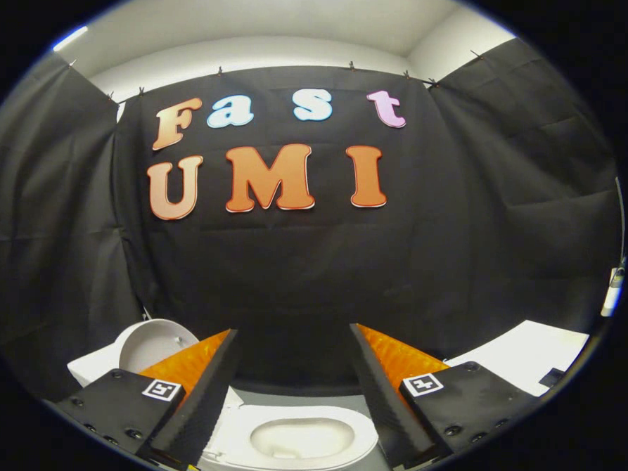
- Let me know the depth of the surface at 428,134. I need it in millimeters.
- 1032 mm
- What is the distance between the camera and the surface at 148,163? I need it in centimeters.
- 93.5 cm
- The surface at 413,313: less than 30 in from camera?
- no
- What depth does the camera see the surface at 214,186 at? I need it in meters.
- 0.960 m
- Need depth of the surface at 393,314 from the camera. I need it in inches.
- 40.1 in
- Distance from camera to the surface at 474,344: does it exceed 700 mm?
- yes
